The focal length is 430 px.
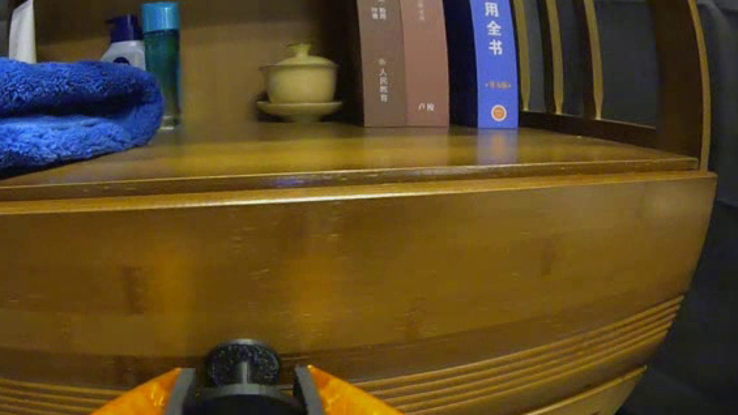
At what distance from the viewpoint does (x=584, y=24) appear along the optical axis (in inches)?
10.86

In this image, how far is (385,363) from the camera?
0.160 m

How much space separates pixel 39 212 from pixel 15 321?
5.3 centimetres

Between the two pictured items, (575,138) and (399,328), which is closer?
(399,328)

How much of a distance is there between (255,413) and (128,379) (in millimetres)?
63

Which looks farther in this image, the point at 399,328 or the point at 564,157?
the point at 564,157

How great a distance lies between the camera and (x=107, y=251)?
0.121m

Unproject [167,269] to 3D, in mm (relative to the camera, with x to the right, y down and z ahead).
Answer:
(-65, 24, 129)

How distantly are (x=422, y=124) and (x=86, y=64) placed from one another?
0.255 meters

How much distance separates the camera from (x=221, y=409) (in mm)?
103

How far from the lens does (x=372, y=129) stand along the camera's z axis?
31.9cm

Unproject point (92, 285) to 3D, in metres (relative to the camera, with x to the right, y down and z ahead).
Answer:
(-0.092, 0.032, 0.121)

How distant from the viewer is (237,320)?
0.457ft

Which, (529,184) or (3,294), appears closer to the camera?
(3,294)

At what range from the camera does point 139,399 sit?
3.98 inches

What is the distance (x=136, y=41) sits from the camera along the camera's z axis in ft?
1.135

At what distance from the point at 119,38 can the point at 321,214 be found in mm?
364
